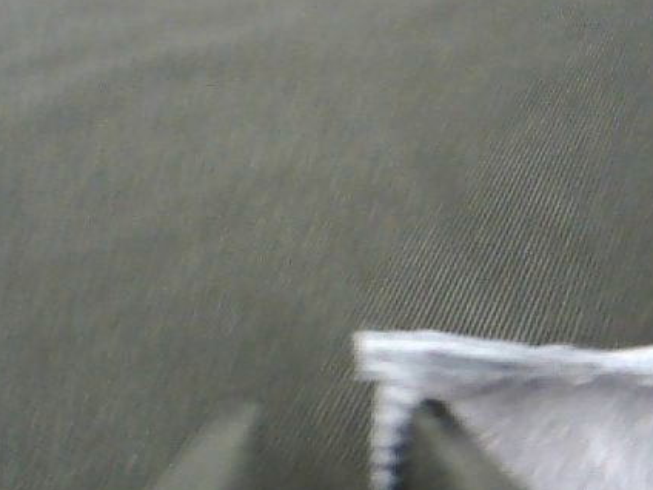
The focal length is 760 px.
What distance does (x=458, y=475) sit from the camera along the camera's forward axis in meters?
0.091

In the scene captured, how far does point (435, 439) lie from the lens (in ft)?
0.330

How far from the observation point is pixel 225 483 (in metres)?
0.091

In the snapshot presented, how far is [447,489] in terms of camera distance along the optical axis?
0.297 ft

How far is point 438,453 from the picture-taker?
97mm
